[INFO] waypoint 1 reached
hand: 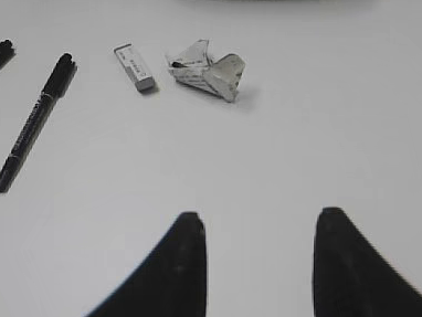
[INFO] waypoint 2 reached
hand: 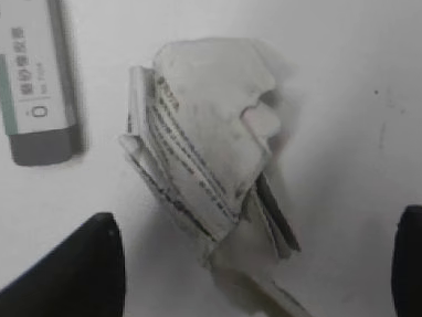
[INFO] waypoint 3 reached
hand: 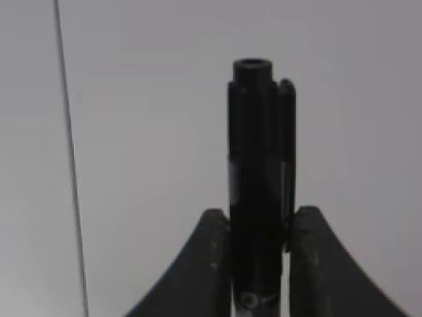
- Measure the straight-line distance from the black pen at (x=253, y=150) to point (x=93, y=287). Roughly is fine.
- Best guess: 322 mm.
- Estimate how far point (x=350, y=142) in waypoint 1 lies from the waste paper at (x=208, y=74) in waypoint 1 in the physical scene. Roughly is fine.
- Just about 127 mm.
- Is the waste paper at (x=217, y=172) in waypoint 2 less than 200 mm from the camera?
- Yes
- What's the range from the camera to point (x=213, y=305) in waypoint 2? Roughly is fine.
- That's 161 mm.
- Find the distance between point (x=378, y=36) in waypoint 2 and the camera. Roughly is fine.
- Point (x=378, y=36) in waypoint 2 sits about 148 mm away.
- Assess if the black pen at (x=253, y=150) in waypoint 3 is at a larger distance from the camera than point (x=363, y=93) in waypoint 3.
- No
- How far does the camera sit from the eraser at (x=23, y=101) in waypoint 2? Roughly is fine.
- Around 141 mm.
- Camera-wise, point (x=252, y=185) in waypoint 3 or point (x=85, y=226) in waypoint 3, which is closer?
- Closer: point (x=252, y=185) in waypoint 3
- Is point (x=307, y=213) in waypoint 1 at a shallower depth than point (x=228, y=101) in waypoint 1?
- Yes
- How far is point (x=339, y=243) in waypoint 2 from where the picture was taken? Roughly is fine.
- Around 157 mm.
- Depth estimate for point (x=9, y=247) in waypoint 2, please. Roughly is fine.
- Roughly 157 mm.
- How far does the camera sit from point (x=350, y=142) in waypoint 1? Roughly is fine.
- 415 mm.
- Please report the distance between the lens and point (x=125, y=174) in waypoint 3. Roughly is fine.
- Its depth is about 341 mm.
